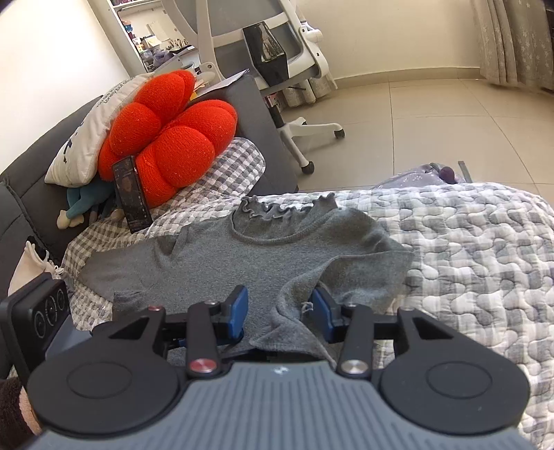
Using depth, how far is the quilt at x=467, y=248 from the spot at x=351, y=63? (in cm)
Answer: It comes to 201.2 cm.
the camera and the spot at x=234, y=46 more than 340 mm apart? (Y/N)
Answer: Y.
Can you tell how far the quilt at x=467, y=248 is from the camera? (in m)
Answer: 0.195 m from the camera.
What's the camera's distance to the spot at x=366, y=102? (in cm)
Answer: Roughly 148.0 cm.
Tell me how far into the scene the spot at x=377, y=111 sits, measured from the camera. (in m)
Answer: That's 1.334 m.
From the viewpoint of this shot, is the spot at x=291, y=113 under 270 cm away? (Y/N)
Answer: Y.
